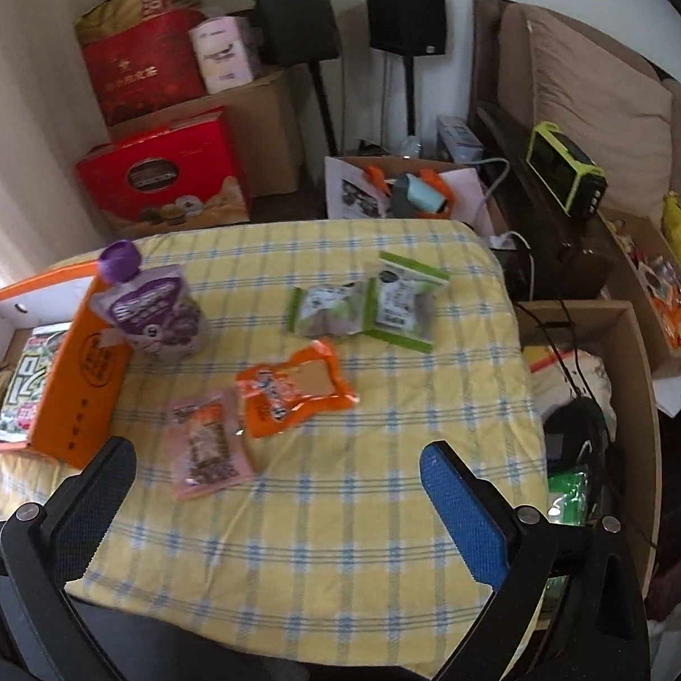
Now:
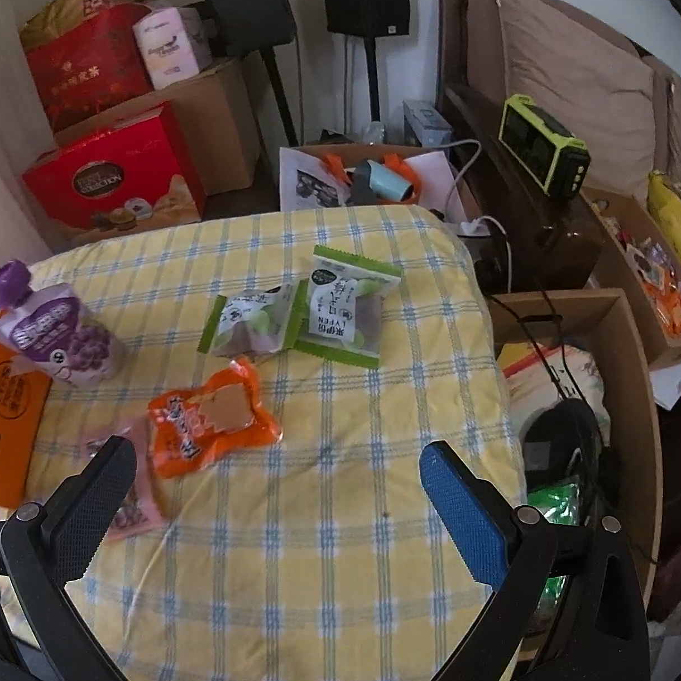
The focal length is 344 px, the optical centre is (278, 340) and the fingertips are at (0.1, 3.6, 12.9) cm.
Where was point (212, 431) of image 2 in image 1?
[300, 397]
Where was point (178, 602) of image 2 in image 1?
[262, 547]
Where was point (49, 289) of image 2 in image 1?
[158, 269]
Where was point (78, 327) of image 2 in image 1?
[176, 305]
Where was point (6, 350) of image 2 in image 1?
[101, 322]
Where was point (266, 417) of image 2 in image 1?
[344, 387]
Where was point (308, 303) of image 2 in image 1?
[377, 297]
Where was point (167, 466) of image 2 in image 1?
[258, 427]
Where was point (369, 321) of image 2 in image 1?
[423, 315]
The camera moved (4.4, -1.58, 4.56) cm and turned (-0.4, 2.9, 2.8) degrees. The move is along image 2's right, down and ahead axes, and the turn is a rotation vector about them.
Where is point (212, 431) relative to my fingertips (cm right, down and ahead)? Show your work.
Match in image 1: (300, 397)
Lens distortion: small
Corrected for the turn = (300, 397) rotated by (0.4, -2.9, -2.8) degrees = (285, 394)
Shift in x = 285 - 212 = 73 px
Pixels from centre = 285 - 278 = 7 px
Depth = (focal length * move right - pixels from centre * move ahead) / shift = (344 * 4.4 - 7 * 4.56) / 73 = (1513.6 - 31.92) / 73 = 1481.68 / 73 = 20.3 cm
Right of the camera ~ -4.0 cm
Down from the camera ~ 5.6 cm
From the fingertips = (right, down, depth) - fingertips = (-4.0, 5.6, 20.3) - (0.1, 3.6, 12.9) = (-4.1, 2.0, 7.4) cm
Between the fingers? no
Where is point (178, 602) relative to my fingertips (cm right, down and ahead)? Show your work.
Match in image 1: (262, 547)
Lens distortion: too large to triangulate
Estimated depth ~ 14.8 cm
Right of the camera ~ -5.7 cm
Down from the camera ~ 14.9 cm
From the fingertips = (right, down, depth) - fingertips = (-5.7, 14.9, 14.8) - (0.1, 3.6, 12.9) = (-5.8, 11.3, 1.9) cm
Between the fingers? no
